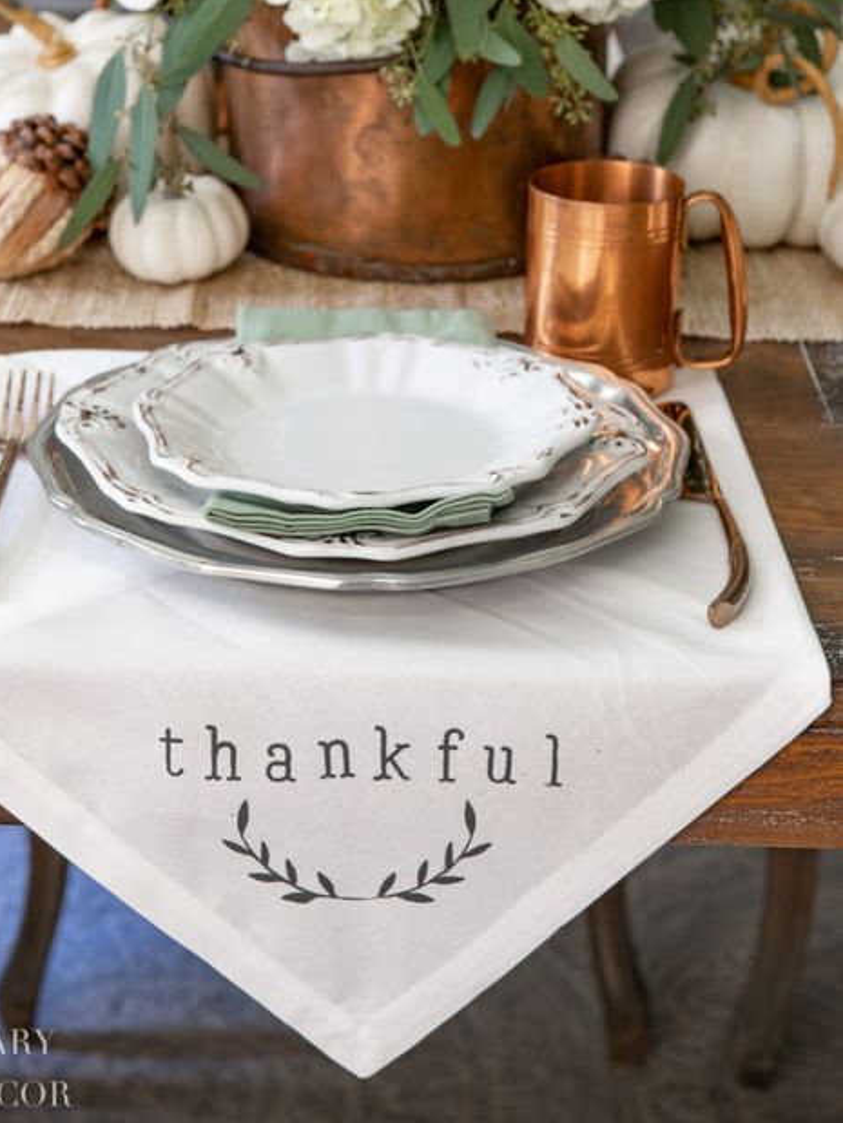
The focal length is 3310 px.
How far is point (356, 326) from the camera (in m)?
1.568
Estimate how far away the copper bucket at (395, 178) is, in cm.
195.0
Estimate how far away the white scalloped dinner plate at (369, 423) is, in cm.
168.1
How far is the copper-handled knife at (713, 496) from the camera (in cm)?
166.5
